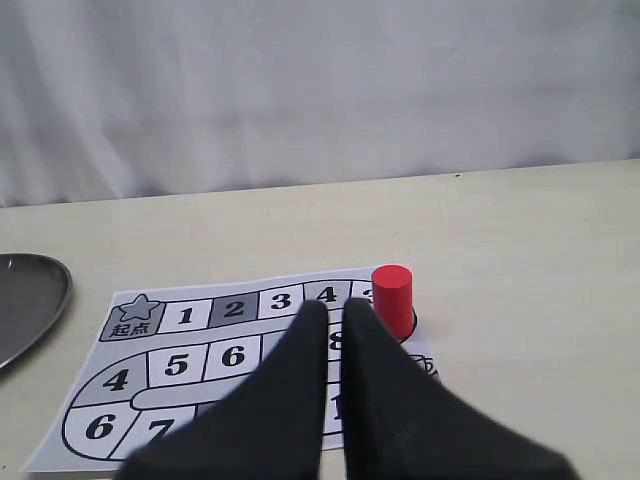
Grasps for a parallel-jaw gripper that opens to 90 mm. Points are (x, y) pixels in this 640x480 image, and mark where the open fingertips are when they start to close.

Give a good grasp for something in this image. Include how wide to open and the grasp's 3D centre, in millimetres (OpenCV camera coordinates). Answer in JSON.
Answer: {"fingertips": [[359, 306], [425, 306]], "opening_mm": 55, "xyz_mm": [62, 73, 418]}

